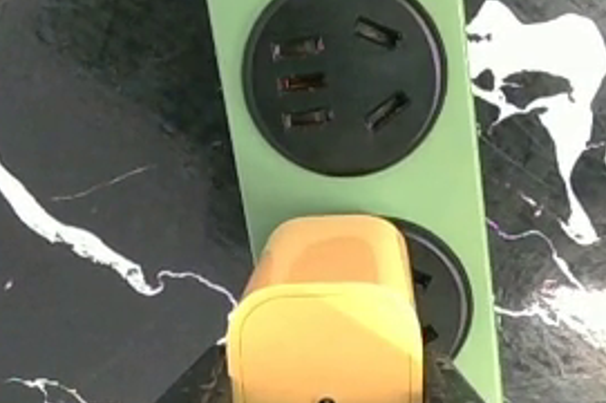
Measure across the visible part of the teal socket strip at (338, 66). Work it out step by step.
Physical span ~ 4.4 cm
Endpoints: (221, 78), (466, 53)
Apparent span = sqrt((466 - 221)**2 + (78 - 53)**2) = 246 px
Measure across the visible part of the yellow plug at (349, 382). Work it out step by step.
Physical span ~ 2.7 cm
Endpoints: (233, 382), (421, 382)
Apparent span = 421 - 233 = 188 px
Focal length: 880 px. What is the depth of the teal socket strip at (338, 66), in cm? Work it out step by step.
Distance from the camera = focal length * physical span / apparent span = 880 * 4.4 / 246 = 15.7 cm
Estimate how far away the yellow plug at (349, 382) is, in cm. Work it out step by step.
Distance from the camera = focal length * physical span / apparent span = 880 * 2.7 / 188 = 12.6 cm
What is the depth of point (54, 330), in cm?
20.7
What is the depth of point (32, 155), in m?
0.195
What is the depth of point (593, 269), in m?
0.195
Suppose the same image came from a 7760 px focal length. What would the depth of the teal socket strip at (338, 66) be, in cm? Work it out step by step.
Distance from the camera = focal length * physical span / apparent span = 7760 * 4.4 / 246 = 138.8 cm
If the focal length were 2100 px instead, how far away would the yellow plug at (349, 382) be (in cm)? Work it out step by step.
Distance from the camera = focal length * physical span / apparent span = 2100 * 2.7 / 188 = 30.2 cm
